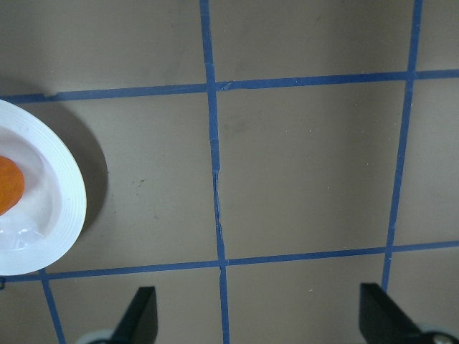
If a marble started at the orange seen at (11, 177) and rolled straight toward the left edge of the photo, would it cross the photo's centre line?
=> no
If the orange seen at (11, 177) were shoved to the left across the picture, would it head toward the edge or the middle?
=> the edge
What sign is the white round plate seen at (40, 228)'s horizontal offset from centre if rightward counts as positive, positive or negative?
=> negative
